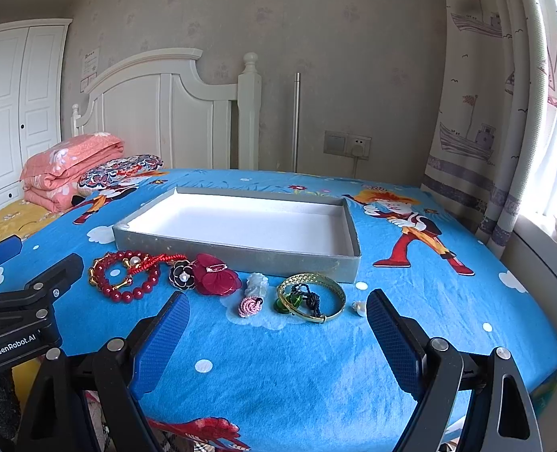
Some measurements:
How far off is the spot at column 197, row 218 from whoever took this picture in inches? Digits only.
14.2
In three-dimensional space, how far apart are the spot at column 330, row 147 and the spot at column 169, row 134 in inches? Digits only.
29.6
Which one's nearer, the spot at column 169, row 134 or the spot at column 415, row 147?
spot at column 415, row 147
